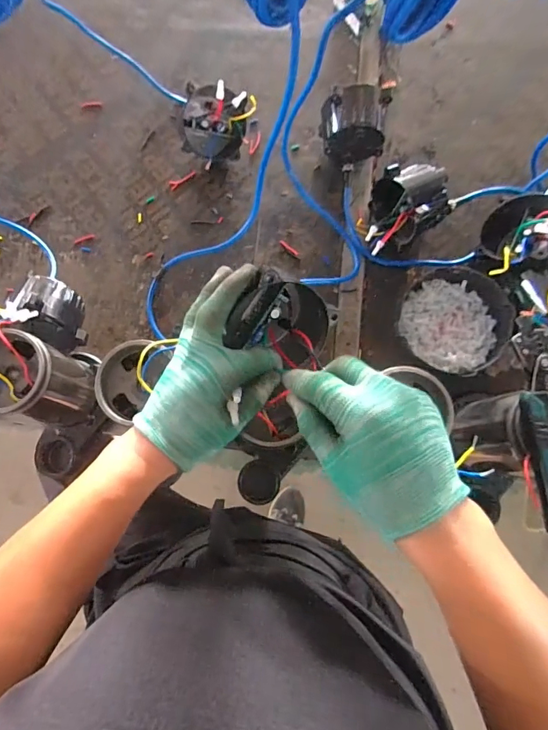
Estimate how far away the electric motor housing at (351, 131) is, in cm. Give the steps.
Endpoints: (351, 84), (351, 165)
Physical size ≈ 12.1 cm
Apparent size = 165 - 84 = 81 px
Focal length ≈ 420 px
Depth = focal length × physical size / apparent size = 420 × 12.1 / 81 = 62.7 cm
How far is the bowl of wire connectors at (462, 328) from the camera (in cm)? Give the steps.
Endpoints: (396, 321), (514, 321)
Physical size ≈ 16.5 cm
Apparent size = 514 - 396 = 118 px
Depth = focal length × physical size / apparent size = 420 × 16.5 / 118 = 58.7 cm
